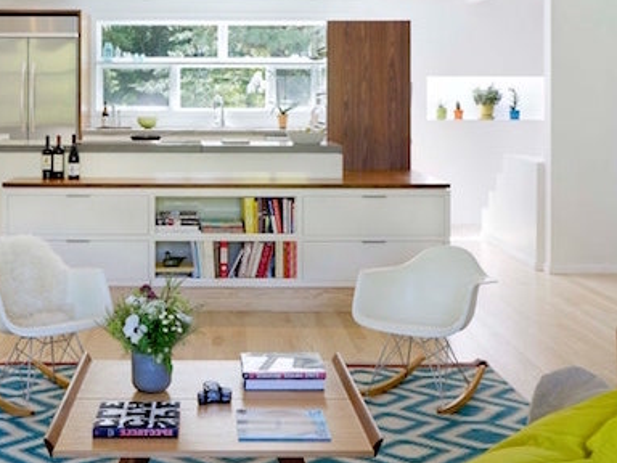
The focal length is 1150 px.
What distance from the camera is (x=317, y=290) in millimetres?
7368

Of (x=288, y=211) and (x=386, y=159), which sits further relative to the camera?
(x=386, y=159)

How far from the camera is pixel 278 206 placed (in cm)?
723

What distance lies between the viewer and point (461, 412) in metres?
4.94

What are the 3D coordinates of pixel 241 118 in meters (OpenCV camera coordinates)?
(-0.71, -1.21, 12.17)

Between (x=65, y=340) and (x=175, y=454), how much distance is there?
3145mm

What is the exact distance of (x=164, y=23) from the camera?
477 inches

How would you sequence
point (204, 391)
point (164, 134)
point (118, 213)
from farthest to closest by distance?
1. point (164, 134)
2. point (118, 213)
3. point (204, 391)

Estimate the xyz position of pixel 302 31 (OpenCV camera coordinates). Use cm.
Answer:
(-6, -214, 1227)

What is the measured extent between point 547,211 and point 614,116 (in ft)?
3.01

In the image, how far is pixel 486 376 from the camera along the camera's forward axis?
5614 mm

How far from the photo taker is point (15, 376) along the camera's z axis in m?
5.43

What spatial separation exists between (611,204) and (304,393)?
6066 millimetres

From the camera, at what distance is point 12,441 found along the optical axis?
4387 mm

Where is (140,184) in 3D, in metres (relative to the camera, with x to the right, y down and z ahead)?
(-1.05, -0.30, 7.10)

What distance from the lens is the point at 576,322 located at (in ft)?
23.7

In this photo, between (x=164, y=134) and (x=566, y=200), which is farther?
(x=164, y=134)

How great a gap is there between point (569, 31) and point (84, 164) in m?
4.03

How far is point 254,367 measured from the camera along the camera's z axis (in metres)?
4.02

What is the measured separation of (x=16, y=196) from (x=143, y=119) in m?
3.67

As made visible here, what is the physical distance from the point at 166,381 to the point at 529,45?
30.5 feet

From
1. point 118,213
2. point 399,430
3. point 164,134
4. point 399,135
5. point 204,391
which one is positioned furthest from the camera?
point 164,134

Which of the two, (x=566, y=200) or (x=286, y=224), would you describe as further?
(x=566, y=200)
